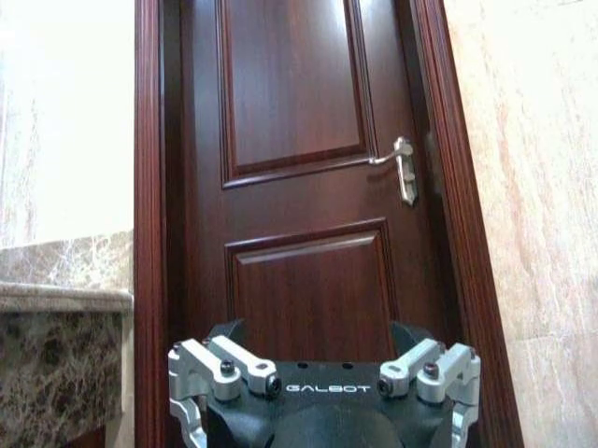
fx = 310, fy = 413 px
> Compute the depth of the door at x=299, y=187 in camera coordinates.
About 86.2 centimetres
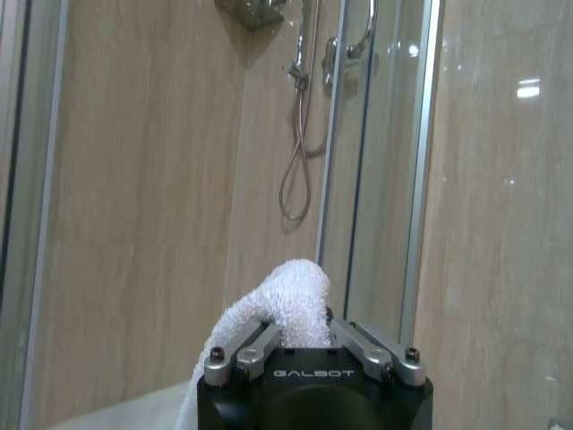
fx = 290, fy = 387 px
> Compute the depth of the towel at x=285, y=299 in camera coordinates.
About 17.1 centimetres
